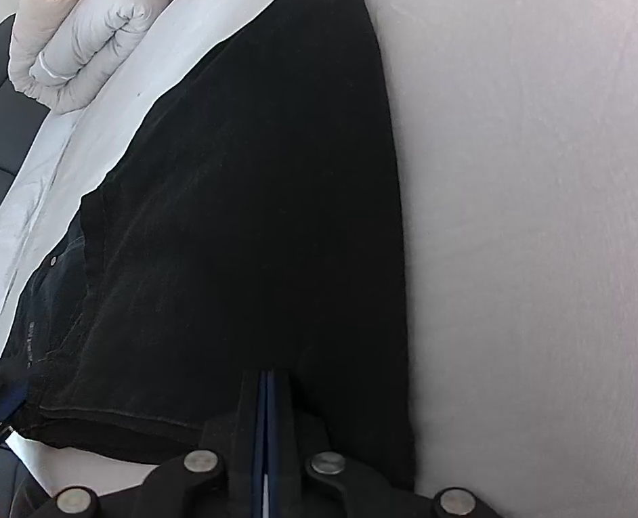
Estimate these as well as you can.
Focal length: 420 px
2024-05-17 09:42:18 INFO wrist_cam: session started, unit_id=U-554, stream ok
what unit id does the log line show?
U-554
Which is closest to the camera between point (410, 254) and the black pants near (271, 210)? Answer in a sentence.
I'd say point (410, 254).
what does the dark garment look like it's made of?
It looks like black denim or a similar woven fabric.
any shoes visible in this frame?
no, none visible
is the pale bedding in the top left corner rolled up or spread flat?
rolled up
Please tell me the depth of point (278, 474) as seen from the camera. No need to be exact. Answer in a sentence.
I'd estimate 3in.
